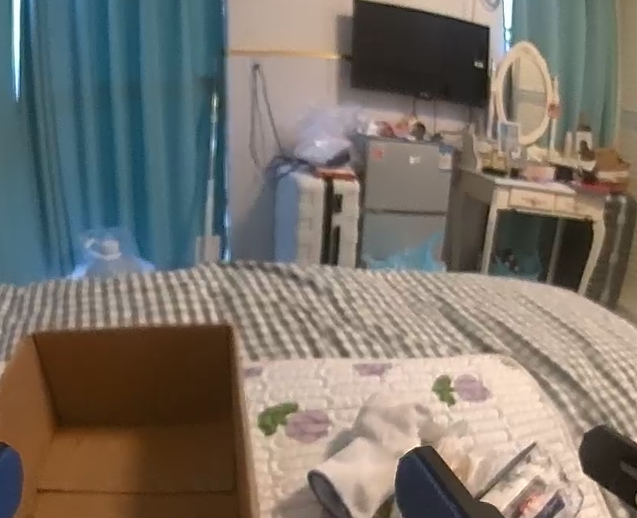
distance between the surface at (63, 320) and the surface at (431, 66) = 2.087 m
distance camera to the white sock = 0.363 m
